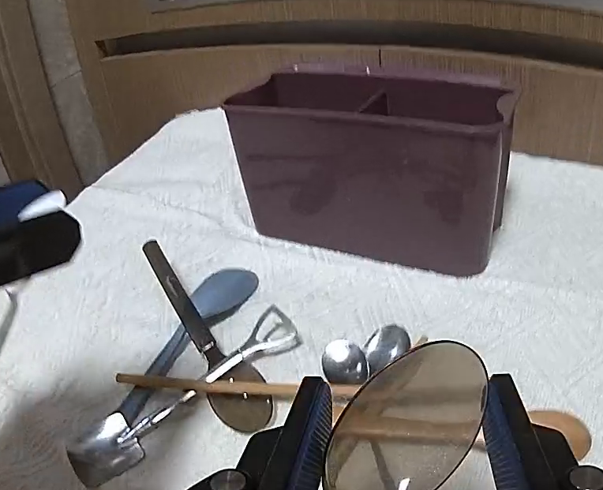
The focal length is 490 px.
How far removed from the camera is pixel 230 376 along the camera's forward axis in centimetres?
26.1

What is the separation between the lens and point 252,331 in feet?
0.968

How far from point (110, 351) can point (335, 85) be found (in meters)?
0.243

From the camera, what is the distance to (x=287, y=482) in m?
0.080

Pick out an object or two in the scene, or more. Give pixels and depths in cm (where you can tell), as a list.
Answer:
- dark purple divided utensil holder (371, 168): 28.2 cm
- clear smoky plastic spoon (410, 428)
- wooden spoon (574, 435)
- blue-grey spoon (221, 298): 31.1 cm

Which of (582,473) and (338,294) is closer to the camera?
(582,473)

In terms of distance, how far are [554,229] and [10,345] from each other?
1.380 feet

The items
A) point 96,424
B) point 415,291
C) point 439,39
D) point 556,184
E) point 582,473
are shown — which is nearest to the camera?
point 582,473

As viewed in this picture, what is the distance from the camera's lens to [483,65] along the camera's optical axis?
1.256ft

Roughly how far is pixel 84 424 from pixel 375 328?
0.611 ft

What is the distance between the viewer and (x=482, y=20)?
1.173 ft

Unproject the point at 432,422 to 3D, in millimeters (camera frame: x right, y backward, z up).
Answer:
(33, -117, -46)

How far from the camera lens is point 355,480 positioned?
118 mm

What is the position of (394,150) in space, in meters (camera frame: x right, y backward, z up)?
(0.051, -0.267, 0.053)

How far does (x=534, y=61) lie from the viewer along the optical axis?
360mm

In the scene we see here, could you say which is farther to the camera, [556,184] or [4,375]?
[556,184]

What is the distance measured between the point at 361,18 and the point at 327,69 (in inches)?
4.56

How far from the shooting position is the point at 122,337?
1.022ft
